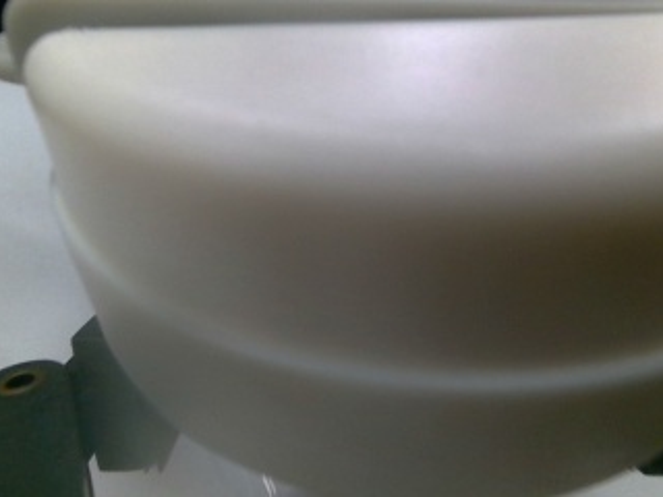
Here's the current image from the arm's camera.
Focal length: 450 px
Based on this photo, what's the distance between the surface at [59, 311] and the surface at [54, 230]? Give it in mm. Tell me briefly. -> 57 millimetres or so.
Estimate depth: the surface at [38, 237]. Give it in mm. Tell me briefly. -> Estimated at 206 millimetres.
How far does the surface at [54, 230] lie from the point of view of this shot? Give it in mm. Tell me briefly. -> Somewhere near 210 millimetres.
The surface at [13, 193] — depth? Give it in mm. Tell me briefly. -> Its depth is about 235 millimetres.
Would you say the surface at [59, 286] or the surface at [50, 351] is farther from the camera? Tell me briefly. -> The surface at [59, 286] is deeper.
Determine the distance from the surface at [13, 193] to the surface at [67, 274]. Give it in mm. Tell me briefly. -> I get 84 millimetres.
Give me the depth of the surface at [59, 311]. Give it in mm. Tell me briefly. -> Close to 171 millimetres.
I need the actual distance from the surface at [50, 351] to the surface at [38, 237], not the on-screen one. Give it in mm. Tell me briefly. -> Estimated: 75 millimetres.
